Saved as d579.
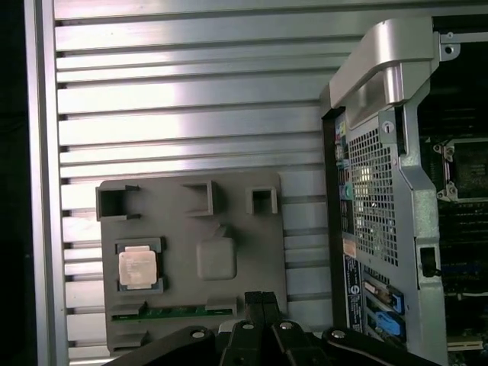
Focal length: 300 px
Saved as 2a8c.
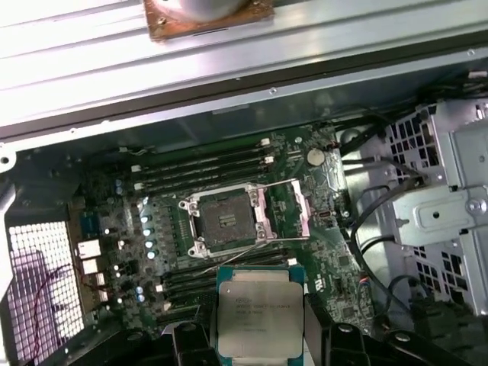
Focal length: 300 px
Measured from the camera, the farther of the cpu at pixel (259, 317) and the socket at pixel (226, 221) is the socket.
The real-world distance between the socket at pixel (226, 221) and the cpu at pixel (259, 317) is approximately 19.8 cm.
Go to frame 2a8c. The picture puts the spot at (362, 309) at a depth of 34.3 cm.
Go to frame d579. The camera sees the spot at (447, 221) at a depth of 35.1 cm.
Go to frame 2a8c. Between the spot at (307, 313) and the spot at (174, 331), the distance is 6.9 cm.
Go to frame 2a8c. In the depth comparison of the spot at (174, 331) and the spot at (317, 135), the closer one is the spot at (174, 331).
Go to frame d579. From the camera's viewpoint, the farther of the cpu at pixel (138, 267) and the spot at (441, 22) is the cpu at pixel (138, 267).
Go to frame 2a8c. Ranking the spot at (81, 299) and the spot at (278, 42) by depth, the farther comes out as the spot at (278, 42).
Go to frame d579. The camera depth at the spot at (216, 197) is 36.7 cm.
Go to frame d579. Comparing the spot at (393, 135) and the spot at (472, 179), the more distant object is the spot at (472, 179).
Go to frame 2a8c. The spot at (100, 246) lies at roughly 32.3 cm from the camera.
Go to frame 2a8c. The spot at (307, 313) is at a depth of 14.5 cm.
